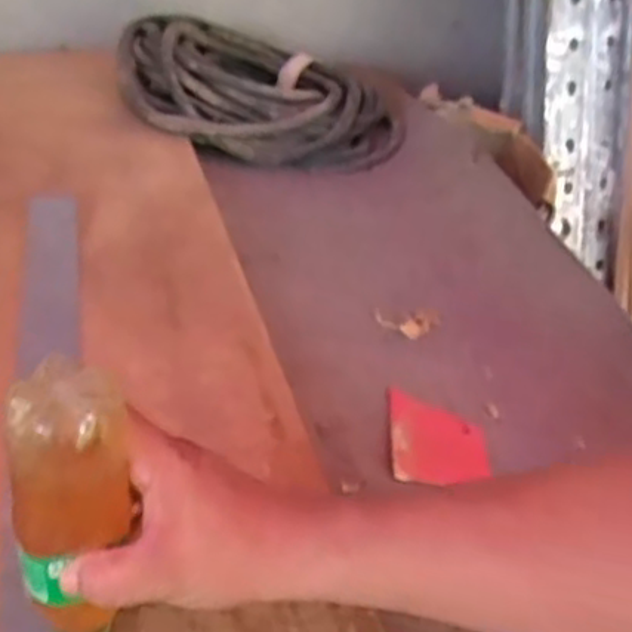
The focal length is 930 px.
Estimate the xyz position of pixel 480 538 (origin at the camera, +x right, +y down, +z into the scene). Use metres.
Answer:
(0.078, 0.105, 0.466)

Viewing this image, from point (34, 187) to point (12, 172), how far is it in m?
0.040

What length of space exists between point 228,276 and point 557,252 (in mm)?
329

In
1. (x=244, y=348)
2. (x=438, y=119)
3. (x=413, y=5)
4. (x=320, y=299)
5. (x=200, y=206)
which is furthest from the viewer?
(x=413, y=5)

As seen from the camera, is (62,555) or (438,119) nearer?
(62,555)

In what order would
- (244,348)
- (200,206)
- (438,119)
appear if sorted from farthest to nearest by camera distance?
1. (438,119)
2. (200,206)
3. (244,348)

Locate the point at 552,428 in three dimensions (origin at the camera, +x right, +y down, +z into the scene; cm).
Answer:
(20.0, 9.3, 82.3)

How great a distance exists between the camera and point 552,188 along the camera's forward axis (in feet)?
4.215

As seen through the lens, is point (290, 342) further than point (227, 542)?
Yes

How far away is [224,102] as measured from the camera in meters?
1.127

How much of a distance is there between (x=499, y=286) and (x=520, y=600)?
0.507m

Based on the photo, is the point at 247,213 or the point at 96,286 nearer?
the point at 96,286

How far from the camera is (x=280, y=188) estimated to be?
1.085 m

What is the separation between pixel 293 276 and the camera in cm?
89.9

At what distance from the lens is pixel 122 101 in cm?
112.9

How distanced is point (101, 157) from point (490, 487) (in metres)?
0.721

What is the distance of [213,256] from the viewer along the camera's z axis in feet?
2.854

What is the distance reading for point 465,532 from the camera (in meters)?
0.467

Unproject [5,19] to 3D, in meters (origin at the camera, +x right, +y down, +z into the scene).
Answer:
(-0.465, -0.442, 1.331)

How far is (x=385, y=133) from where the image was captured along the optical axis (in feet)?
4.223

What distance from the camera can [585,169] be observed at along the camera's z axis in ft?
4.232

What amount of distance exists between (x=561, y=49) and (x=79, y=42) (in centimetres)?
72.0

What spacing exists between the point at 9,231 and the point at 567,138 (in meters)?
0.756
